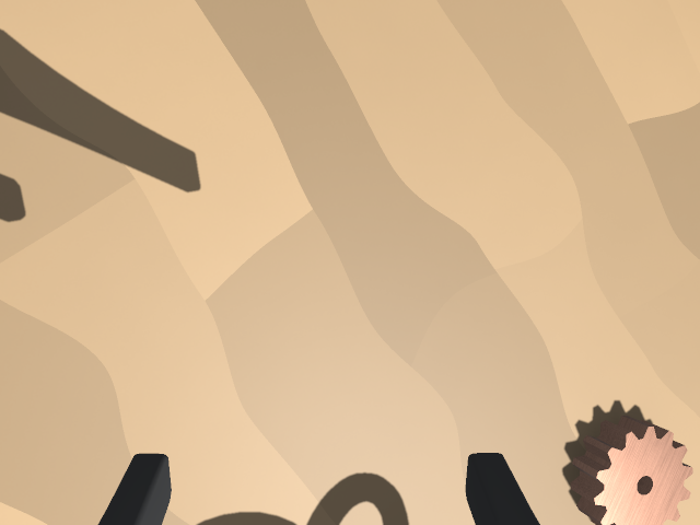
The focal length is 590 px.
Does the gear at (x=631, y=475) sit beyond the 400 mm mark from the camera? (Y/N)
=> N
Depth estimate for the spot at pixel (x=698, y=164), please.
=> 263 mm
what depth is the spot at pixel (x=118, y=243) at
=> 189 mm
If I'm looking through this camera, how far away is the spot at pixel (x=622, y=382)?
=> 259 mm
